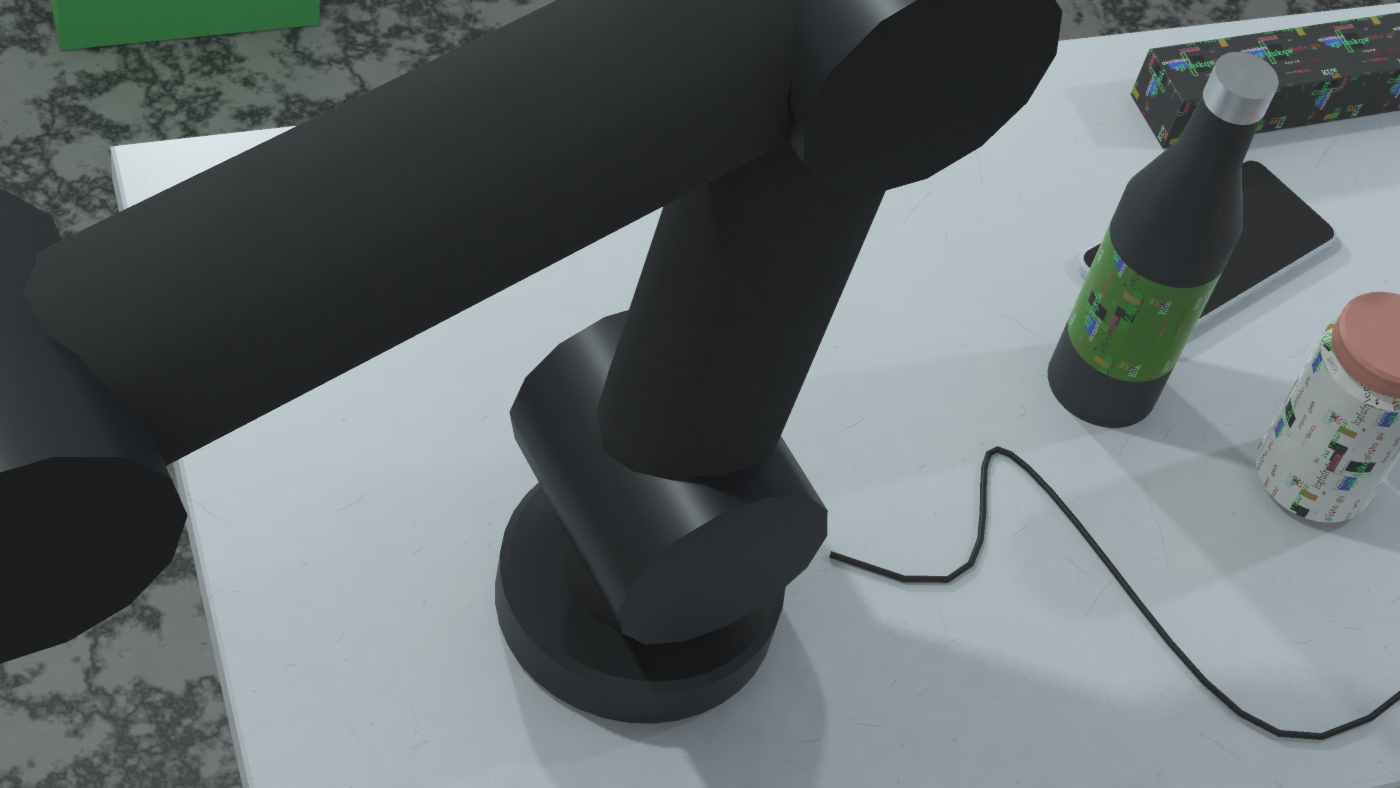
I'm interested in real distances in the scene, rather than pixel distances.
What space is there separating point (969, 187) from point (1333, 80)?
0.757 ft

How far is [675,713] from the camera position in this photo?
1.099 m

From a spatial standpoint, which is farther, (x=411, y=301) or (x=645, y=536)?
(x=645, y=536)

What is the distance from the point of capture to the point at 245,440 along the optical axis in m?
1.168

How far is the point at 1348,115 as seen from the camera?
1428 millimetres

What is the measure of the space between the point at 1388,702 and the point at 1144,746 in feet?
0.430

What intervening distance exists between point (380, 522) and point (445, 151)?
16.57 inches

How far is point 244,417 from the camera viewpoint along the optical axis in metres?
0.763

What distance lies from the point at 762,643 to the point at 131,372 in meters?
0.445

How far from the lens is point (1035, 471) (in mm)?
1228

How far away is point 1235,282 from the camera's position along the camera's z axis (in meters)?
1.324

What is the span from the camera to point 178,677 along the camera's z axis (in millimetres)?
2141

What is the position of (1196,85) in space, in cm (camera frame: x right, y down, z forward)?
(28.4, -17.6, 137.1)

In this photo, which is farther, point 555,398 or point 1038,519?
point 1038,519

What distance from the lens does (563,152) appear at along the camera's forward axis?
0.772 metres

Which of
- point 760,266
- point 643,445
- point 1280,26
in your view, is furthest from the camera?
point 1280,26

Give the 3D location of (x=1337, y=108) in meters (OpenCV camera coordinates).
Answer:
(0.377, -0.169, 1.418)

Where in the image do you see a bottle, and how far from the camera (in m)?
[1162,255], 1.153 m
